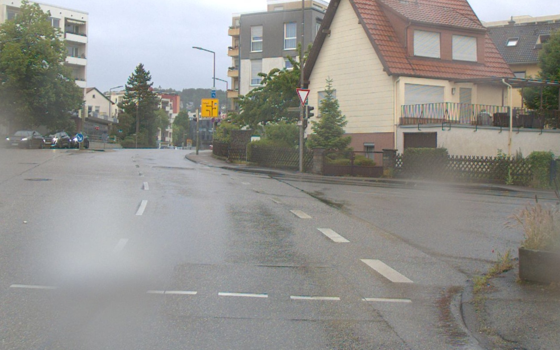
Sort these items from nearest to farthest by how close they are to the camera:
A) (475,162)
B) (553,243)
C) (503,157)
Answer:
(553,243) → (503,157) → (475,162)

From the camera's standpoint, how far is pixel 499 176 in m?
26.4

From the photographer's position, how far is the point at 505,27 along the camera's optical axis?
59.3 m

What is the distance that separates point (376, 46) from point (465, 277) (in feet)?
84.4

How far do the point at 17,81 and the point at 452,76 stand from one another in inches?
1910

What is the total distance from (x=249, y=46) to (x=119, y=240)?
182 ft

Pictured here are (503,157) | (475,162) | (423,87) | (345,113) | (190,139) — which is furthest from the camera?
(190,139)

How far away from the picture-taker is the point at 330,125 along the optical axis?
32.0m

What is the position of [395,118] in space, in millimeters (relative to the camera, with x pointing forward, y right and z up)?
(32899, 5264, 2468)

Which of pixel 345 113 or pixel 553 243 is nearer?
pixel 553 243

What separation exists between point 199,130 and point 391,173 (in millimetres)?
35333

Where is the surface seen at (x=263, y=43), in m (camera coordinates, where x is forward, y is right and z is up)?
(63.71, -1.43, 11.19)

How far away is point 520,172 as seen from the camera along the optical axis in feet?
84.6

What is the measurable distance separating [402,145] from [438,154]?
16.3 ft

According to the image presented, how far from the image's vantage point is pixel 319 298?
7.09 meters

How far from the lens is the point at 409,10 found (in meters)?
35.4

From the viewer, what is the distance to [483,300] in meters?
6.77

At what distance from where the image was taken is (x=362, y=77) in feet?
114

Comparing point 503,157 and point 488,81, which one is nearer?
point 503,157

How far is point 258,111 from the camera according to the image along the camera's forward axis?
41.7m

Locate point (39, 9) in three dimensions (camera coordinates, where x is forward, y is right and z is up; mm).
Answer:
(70958, -24143, 15801)

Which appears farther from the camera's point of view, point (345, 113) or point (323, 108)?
point (345, 113)

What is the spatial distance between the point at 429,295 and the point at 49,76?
69494mm
